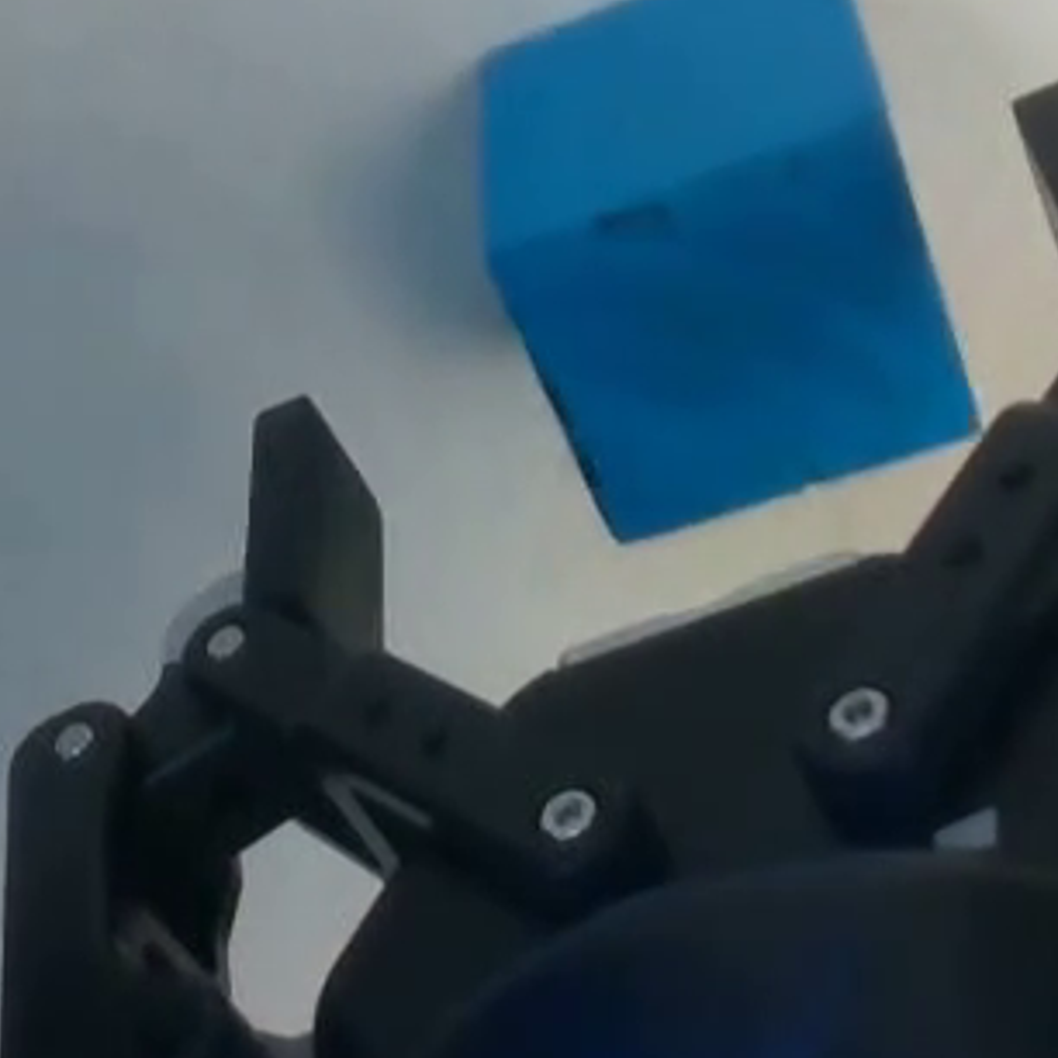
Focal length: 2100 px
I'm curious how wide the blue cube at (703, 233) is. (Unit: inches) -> 1.9 inches.
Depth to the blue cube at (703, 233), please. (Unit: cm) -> 24.3 centimeters.
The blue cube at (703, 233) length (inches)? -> 2.6 inches.
